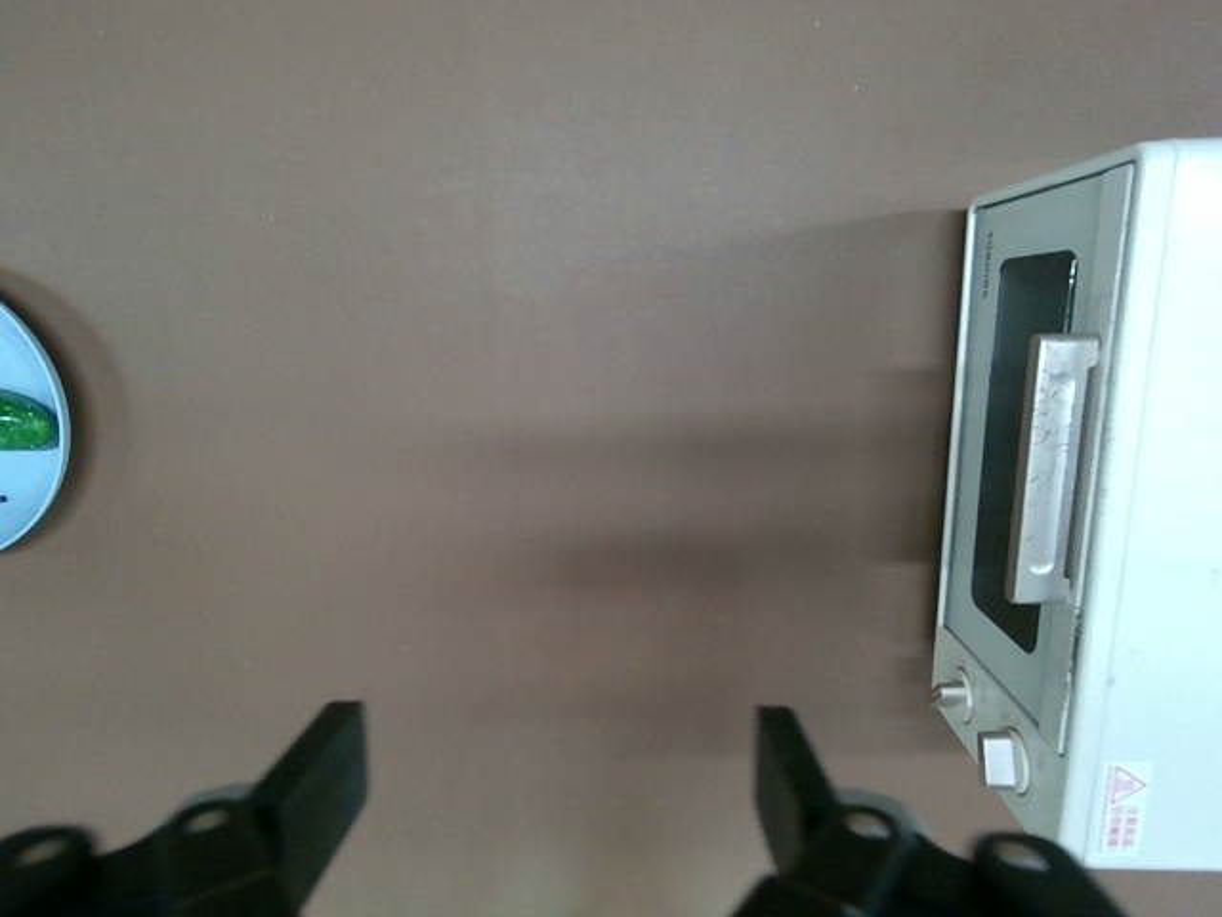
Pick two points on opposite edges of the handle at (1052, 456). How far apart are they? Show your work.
Real size ≈ 13.5 cm
Edge pixels: (1036, 603), (1066, 335)
Size in pixels = √((1066 − 1036)² + (603 − 335)²) = 270 px
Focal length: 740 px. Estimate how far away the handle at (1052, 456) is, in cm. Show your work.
Depth = focal length × real size ÷ size in pixels = 740 × 13.5 ÷ 270 = 37.0 cm
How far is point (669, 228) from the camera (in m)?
0.520
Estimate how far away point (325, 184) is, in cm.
52.1
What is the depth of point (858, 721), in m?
0.592
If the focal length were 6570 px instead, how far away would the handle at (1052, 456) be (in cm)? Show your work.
Depth = focal length × real size ÷ size in pixels = 6570 × 13.5 ÷ 270 = 328.5 cm
